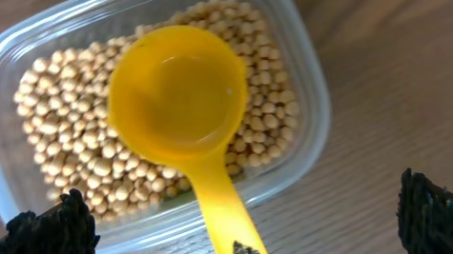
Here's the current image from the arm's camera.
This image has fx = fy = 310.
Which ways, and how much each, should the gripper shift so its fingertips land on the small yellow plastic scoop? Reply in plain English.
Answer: 30 millimeters to the left, 9 millimeters up and 74 millimeters forward.
